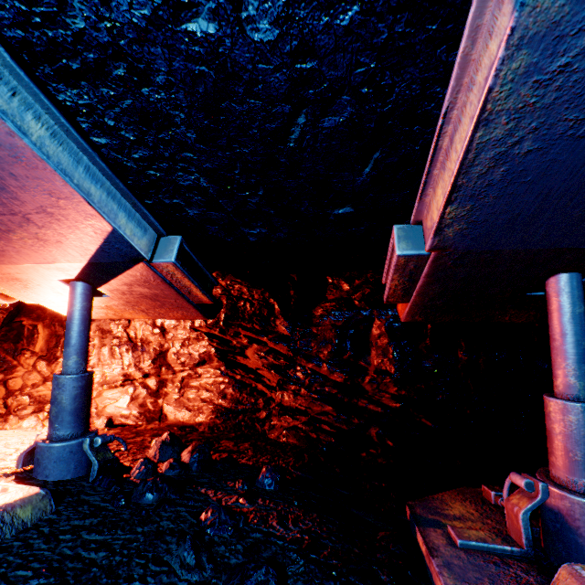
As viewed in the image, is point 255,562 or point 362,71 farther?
point 255,562

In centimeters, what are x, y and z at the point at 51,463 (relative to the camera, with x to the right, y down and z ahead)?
(-168, 119, 204)

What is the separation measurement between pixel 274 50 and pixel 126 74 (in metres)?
0.63

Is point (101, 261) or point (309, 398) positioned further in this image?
point (309, 398)

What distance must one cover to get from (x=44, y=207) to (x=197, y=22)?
119cm

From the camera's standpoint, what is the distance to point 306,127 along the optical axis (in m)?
1.35

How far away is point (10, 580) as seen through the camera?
1.18 metres

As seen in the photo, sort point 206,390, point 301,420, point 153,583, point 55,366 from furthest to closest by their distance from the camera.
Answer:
point 55,366, point 206,390, point 301,420, point 153,583

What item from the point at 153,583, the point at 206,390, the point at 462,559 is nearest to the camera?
the point at 153,583

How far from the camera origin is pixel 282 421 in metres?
3.79

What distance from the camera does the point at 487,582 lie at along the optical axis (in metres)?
1.32

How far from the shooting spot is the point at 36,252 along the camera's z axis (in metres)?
1.92

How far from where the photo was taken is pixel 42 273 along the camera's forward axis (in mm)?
2186

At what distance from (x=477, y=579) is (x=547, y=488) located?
2.14 feet

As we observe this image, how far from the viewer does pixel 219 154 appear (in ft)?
4.96

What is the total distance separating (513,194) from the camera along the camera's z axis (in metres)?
1.20

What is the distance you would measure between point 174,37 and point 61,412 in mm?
2435

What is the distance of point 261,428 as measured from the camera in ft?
13.3

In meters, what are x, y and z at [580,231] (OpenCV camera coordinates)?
(1.34, -0.28, 1.35)

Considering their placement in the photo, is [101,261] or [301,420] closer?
[101,261]

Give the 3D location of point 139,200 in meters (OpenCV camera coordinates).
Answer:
(-0.91, -0.55, 1.74)

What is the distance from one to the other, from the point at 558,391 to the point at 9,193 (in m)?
3.11

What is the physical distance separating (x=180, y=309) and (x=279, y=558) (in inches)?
75.4
